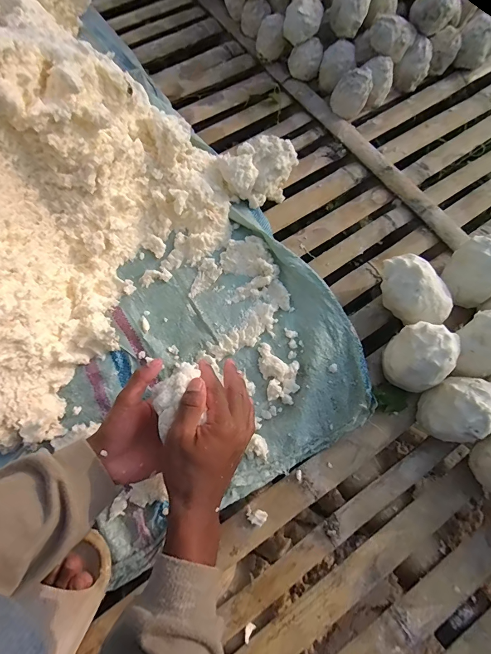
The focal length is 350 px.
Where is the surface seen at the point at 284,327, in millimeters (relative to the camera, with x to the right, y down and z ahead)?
(61, 0, 555)

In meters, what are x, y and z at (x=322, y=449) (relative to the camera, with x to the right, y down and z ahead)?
(0.108, 0.173, 0.504)

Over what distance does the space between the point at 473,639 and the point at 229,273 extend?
0.579 meters

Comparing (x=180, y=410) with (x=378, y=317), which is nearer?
(x=180, y=410)

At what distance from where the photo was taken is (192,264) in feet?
1.940

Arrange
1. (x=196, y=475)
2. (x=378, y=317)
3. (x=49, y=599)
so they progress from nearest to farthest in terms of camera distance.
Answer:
(x=196, y=475), (x=49, y=599), (x=378, y=317)

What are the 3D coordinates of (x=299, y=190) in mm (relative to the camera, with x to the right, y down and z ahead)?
(102, -256, 653)

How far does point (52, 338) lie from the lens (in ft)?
1.654

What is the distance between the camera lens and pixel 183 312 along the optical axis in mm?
567

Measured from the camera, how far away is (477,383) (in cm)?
45.6

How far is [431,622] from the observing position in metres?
0.444

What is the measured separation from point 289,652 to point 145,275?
1.783 feet

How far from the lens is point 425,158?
680mm

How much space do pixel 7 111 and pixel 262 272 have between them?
382 millimetres

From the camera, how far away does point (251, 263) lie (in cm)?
58.9

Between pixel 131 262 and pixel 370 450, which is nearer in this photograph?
pixel 370 450

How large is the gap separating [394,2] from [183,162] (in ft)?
1.704

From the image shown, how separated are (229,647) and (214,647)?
0.710 feet

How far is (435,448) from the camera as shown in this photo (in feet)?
1.647

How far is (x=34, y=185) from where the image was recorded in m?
0.468

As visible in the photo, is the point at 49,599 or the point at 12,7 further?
the point at 12,7

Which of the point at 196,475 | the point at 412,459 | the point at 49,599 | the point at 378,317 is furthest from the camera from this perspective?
the point at 378,317

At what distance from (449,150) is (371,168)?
0.168 m
